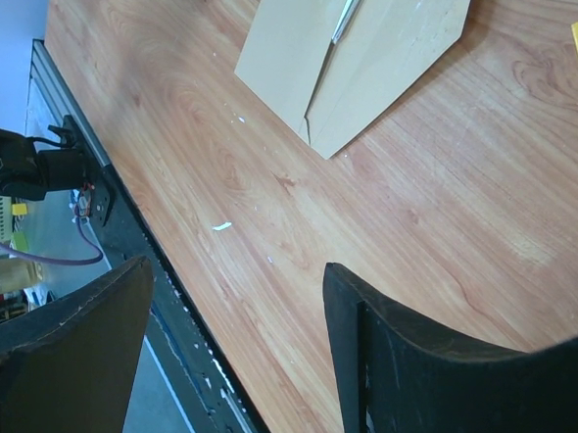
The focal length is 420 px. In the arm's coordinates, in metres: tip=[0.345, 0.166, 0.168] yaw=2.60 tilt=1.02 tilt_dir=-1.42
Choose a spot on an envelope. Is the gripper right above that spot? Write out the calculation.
Envelope: at (327, 83)
Where the gripper would land: (430, 218)
Error right in the picture ≈ -0.078 m
Error up in the picture ≈ 0.087 m
Picture right, in the arm's axes = (cos(yaw), sin(yaw)) = (cos(2.60), sin(2.60)) = (-0.857, 0.516)
Picture up, in the arm's axes = (-sin(yaw), cos(yaw)) = (-0.516, -0.857)
Move = error right × picture right + error up × picture up = -0.078 × (-0.857, 0.516) + 0.087 × (-0.516, -0.857) = (0.022, -0.115) m
Goal = tip + move = (0.345, 0.166) + (0.022, -0.115) = (0.367, 0.051) m
Distance to move = √(0.022² + (-0.115)²) = 0.117 m
Lined up (within 0.02 m)? 0.117 ≥ 0.02, so no
